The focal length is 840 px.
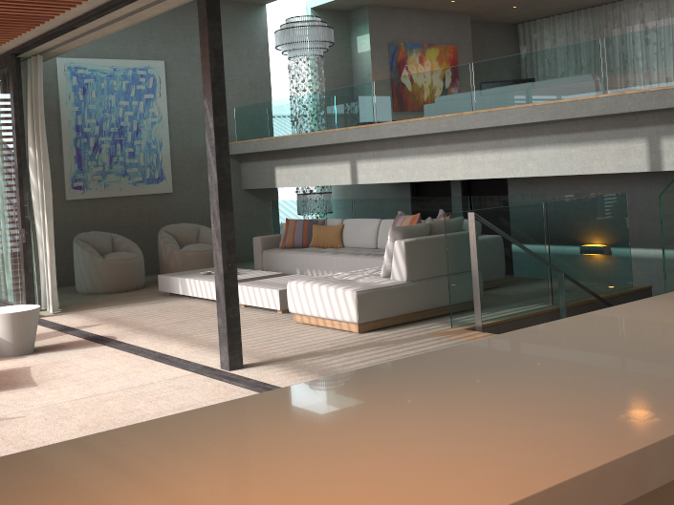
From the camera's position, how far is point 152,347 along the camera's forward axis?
7185 millimetres

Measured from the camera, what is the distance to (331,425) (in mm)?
1696

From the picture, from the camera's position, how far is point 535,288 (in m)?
8.08

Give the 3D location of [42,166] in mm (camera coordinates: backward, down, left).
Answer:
(-9219, -954, 3294)

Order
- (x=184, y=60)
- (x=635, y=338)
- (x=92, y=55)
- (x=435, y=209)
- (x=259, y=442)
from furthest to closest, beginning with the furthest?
(x=184, y=60) → (x=92, y=55) → (x=435, y=209) → (x=635, y=338) → (x=259, y=442)

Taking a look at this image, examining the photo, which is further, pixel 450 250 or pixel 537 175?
pixel 537 175

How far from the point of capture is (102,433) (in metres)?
1.71

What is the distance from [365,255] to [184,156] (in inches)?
177

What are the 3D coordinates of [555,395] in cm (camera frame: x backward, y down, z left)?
(-183, 29, -45)

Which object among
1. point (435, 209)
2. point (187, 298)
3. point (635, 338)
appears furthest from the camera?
point (435, 209)

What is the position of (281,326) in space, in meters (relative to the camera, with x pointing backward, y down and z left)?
(-7.90, 0.67, 0.52)

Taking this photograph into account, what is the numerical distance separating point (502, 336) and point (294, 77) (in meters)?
12.1

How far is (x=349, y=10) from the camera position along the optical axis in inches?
593

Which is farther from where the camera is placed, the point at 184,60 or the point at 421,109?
the point at 184,60

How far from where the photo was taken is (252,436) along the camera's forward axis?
1.64m

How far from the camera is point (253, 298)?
8836mm

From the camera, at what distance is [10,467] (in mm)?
1531

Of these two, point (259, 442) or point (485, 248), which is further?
point (485, 248)

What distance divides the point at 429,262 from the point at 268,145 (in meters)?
5.42

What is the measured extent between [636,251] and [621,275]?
5.12 feet

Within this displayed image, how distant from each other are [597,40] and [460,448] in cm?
765

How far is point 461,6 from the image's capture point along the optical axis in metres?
15.4

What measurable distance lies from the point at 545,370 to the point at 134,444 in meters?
0.97
